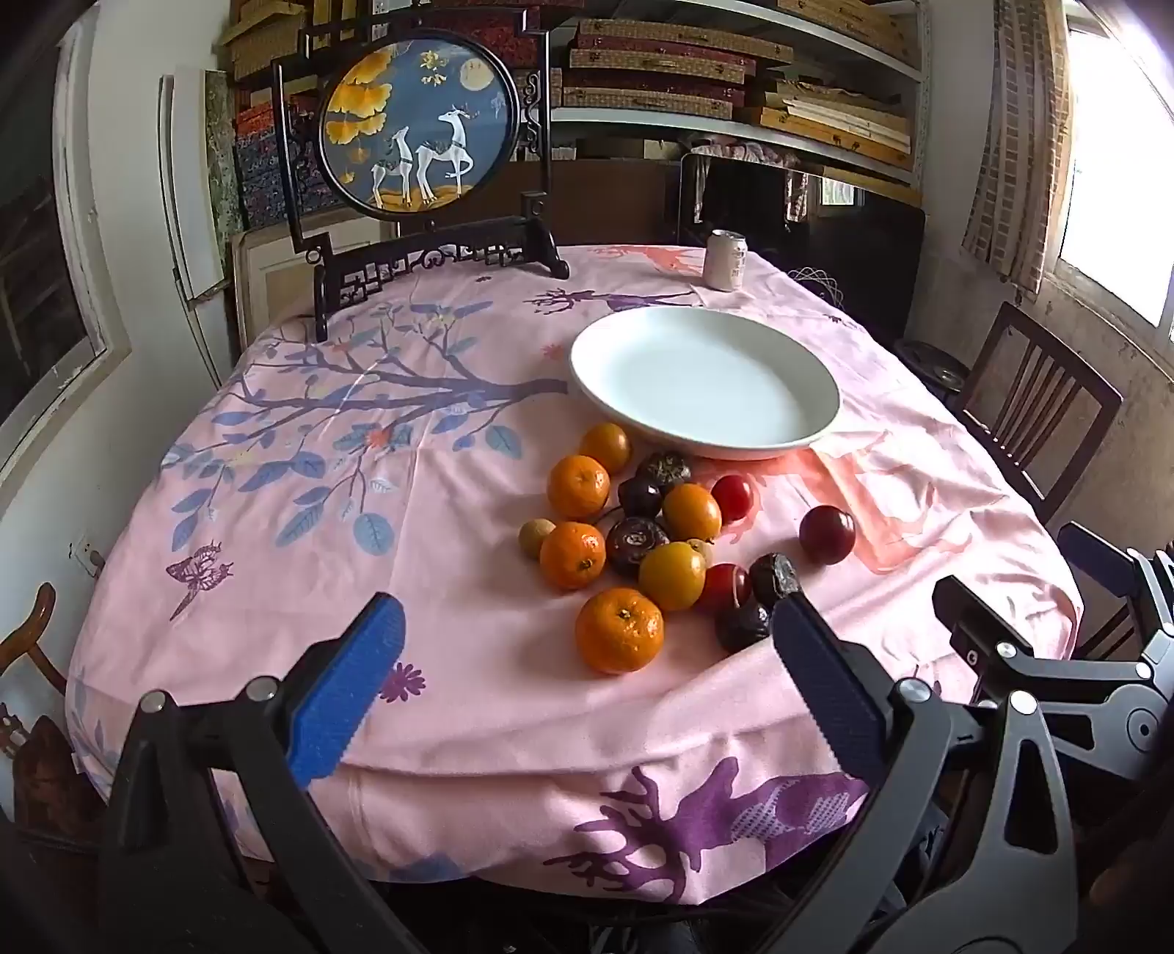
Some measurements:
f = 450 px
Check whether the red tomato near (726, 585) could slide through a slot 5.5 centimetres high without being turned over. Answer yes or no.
yes
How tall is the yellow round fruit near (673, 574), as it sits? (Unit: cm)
It stands 3.8 centimetres high.
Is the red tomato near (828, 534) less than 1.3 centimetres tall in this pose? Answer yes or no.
no
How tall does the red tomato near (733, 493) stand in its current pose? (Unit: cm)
Its top is 2.5 centimetres up.
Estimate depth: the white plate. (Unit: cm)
42.3 centimetres.
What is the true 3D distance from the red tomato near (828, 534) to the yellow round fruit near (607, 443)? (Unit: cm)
It comes to 16.2 centimetres.
